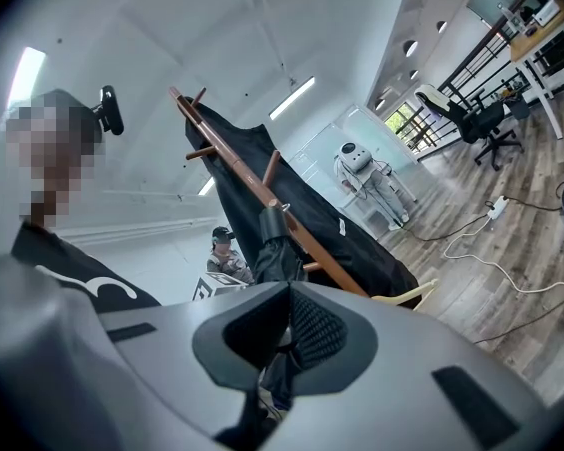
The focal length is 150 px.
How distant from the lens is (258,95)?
9.436 feet

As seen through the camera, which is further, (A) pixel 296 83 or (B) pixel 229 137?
(A) pixel 296 83

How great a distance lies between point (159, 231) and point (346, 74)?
241.69 inches

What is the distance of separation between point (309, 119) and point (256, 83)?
1.835m

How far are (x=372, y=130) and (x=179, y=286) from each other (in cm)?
625.3

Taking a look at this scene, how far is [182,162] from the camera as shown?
10.479ft

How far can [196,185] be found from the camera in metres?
4.143

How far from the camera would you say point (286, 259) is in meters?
0.201

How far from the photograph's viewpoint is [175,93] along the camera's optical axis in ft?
1.293

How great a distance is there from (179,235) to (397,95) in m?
7.510

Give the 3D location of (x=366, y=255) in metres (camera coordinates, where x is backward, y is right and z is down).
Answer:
(-0.326, 0.199, 0.075)

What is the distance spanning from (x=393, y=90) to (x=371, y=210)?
4.009 metres

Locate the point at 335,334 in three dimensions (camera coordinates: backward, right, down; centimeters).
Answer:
(-6.4, 2.5, 5.4)

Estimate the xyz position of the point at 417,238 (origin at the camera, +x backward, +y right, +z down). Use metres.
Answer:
(-1.419, 1.617, 0.192)

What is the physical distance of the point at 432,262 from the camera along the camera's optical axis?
1.016m

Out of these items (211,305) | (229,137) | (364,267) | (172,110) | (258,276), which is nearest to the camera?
(211,305)

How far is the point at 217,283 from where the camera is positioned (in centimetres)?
24.0

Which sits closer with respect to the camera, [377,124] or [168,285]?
[168,285]

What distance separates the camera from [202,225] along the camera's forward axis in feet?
14.479

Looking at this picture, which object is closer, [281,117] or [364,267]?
[364,267]

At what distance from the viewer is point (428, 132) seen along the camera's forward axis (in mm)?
2423

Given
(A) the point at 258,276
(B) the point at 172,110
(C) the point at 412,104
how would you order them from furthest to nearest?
(C) the point at 412,104 → (B) the point at 172,110 → (A) the point at 258,276

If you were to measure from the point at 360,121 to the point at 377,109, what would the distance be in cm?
89.5
